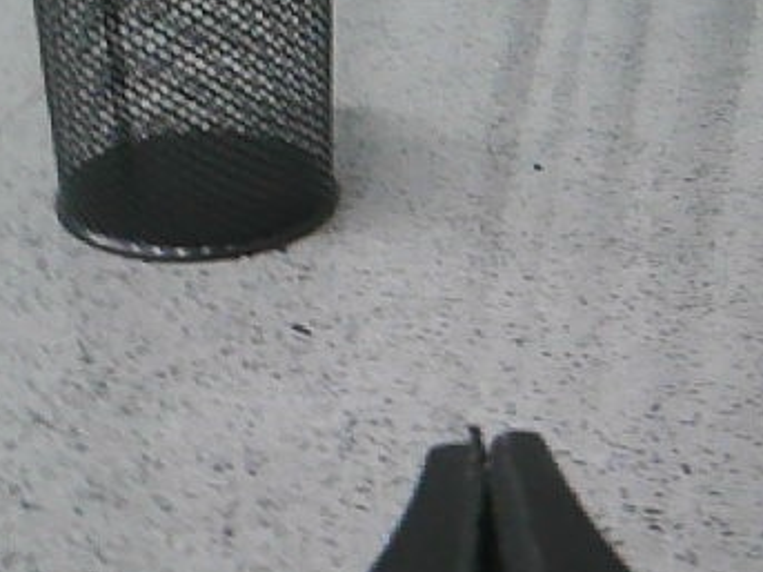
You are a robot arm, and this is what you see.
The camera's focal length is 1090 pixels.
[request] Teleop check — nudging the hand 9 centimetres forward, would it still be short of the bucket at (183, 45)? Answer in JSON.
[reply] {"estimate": true}
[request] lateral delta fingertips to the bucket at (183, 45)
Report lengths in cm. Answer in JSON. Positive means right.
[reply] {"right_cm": -7.3}
